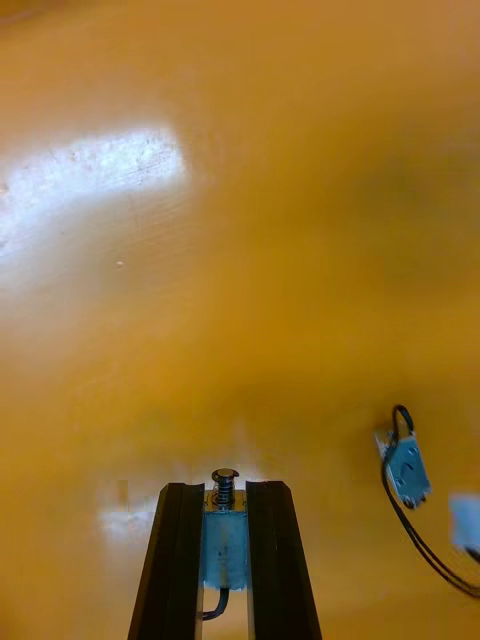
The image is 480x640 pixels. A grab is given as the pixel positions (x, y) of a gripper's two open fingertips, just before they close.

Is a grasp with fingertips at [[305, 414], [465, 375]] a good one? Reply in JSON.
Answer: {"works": false, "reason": "slips"}

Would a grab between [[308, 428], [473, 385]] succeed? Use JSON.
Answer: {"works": false, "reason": "slips"}

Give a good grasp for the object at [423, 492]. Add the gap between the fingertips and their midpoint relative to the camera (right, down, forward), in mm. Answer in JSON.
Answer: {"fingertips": [[347, 470], [450, 445]], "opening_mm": 33, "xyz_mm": [54, 48, 126]}

